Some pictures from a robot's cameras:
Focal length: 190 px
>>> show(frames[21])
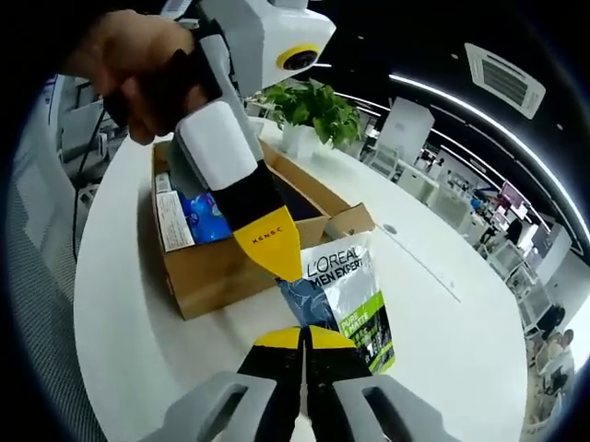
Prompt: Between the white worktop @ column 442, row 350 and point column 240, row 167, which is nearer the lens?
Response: Point column 240, row 167

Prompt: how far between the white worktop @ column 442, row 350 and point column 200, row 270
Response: 13.0 inches

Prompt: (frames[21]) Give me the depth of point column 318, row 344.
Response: 3.3 inches

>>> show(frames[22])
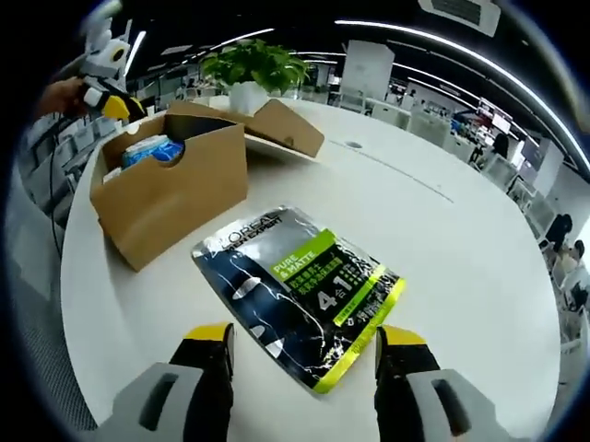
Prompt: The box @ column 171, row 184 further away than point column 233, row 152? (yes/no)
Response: No

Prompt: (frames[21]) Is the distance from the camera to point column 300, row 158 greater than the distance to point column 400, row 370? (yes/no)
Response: Yes

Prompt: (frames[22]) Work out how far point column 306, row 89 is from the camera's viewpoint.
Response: 181.5 inches

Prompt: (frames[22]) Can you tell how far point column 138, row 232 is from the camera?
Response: 4.7 inches

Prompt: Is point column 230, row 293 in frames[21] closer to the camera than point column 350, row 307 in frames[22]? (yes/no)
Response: No

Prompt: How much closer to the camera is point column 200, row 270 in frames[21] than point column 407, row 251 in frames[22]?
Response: 2.6 inches

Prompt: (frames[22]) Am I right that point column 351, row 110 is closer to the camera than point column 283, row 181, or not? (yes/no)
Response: No

